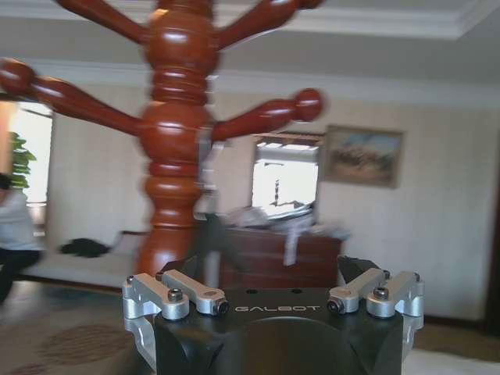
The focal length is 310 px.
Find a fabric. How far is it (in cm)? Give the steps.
Location: (16, 223)
Opposite edges: (21, 192), (21, 250)
Span in pixels = 250 - 192 = 58 px
Actual span: about 52.3 cm
Depth = focal length * actual span / span in pixels = 310 * 52.3 / 58 = 279.5 cm
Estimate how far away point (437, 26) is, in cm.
224.2
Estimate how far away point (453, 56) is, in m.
2.57
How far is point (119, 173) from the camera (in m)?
3.54
